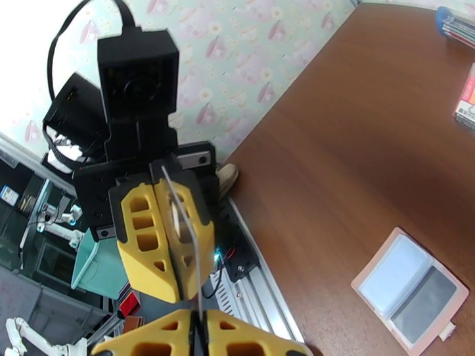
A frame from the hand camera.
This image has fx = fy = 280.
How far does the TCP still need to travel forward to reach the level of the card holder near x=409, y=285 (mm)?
99
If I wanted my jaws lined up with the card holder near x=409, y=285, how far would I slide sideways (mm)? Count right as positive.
+249
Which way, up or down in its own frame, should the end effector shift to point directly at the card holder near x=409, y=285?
down
